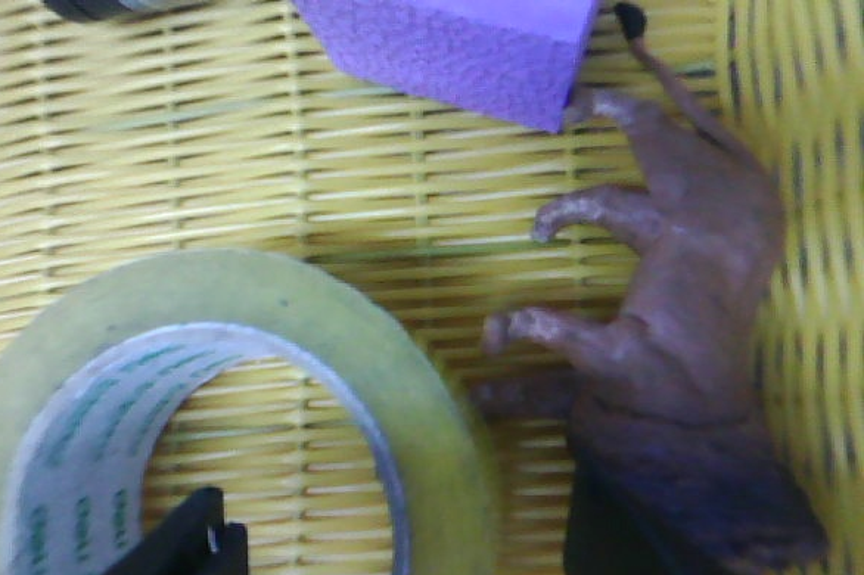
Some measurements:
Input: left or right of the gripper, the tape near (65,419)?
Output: Left!
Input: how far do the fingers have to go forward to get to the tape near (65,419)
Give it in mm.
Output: That'd be 32 millimetres.
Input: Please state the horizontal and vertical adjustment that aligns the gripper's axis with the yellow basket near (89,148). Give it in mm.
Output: To center the yellow basket near (89,148) on the tool axis, the gripper moves 87 millimetres to the left and 49 millimetres up.
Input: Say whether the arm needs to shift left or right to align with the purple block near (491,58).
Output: Right for the purple block near (491,58).
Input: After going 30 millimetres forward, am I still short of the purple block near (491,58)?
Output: yes
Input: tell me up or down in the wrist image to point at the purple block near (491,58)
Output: Go up to aim at the purple block near (491,58).
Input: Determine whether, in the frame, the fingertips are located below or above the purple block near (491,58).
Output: In the frame, the fingertips are below the purple block near (491,58).
